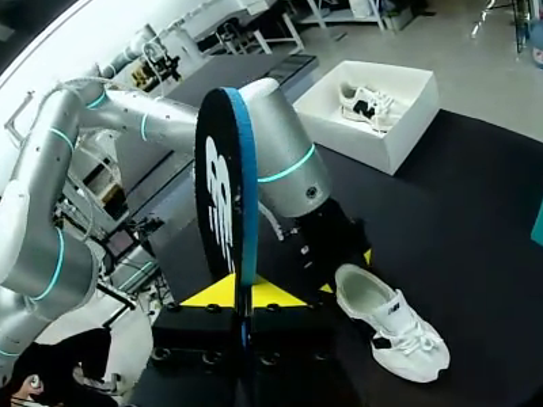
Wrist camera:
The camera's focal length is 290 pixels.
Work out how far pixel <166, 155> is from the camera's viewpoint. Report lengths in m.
1.490 meters
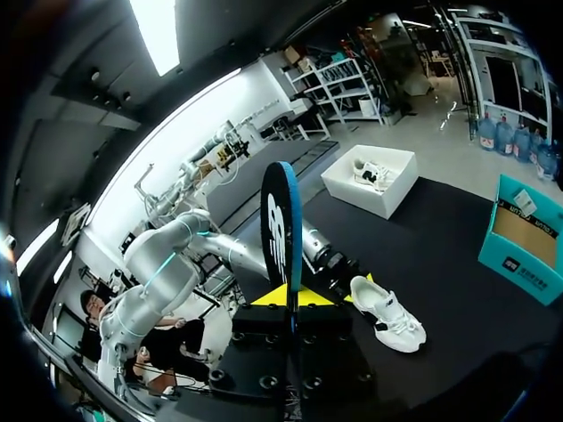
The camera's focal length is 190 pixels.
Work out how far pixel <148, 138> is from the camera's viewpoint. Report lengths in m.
3.447 meters
